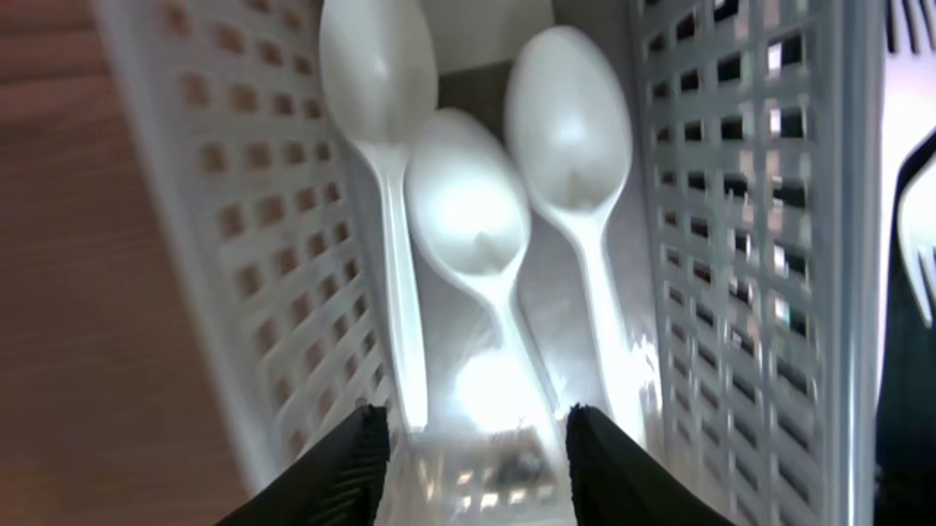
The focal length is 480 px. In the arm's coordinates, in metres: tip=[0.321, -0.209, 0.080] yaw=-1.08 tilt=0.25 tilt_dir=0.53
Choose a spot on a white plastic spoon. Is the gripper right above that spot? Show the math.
White plastic spoon: at (465, 199)
Spot straight below the gripper: (472, 304)
Error right in the picture ~ -0.002 m
Error up in the picture ~ 0.041 m
Picture right, in the arm's axes = (cos(yaw), sin(yaw)) = (cos(-1.08), sin(-1.08)) = (0.471, -0.882)
Picture up, in the arm's axes = (-sin(yaw), cos(yaw)) = (0.882, 0.471)
Move = error right * picture right + error up * picture up = -0.002 * (0.471, -0.882) + 0.041 * (0.882, 0.471) = (0.035, 0.021) m
Goal = tip + move = (0.321, -0.209) + (0.035, 0.021) = (0.356, -0.188) m
Length of the move = sqrt(0.035**2 + 0.021**2) = 0.041 m
Lined up (within 0.02 m)? 0.041 >= 0.02, so no
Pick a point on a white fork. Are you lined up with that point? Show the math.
White fork: at (908, 122)
Spot straight below the gripper: (472, 304)
Error right in the picture ~ 0.143 m
Error up in the picture ~ 0.068 m
Picture right, in the arm's axes = (cos(yaw), sin(yaw)) = (cos(-1.08), sin(-1.08)) = (0.471, -0.882)
Picture up, in the arm's axes = (-sin(yaw), cos(yaw)) = (0.882, 0.471)
Move = error right * picture right + error up * picture up = 0.143 * (0.471, -0.882) + 0.068 * (0.882, 0.471) = (0.127, -0.094) m
Goal = tip + move = (0.321, -0.209) + (0.127, -0.094) = (0.448, -0.303) m
Length of the move = sqrt(0.127**2 + (-0.094)**2) = 0.158 m
Lined up (within 0.02 m)? 0.158 >= 0.02, so no
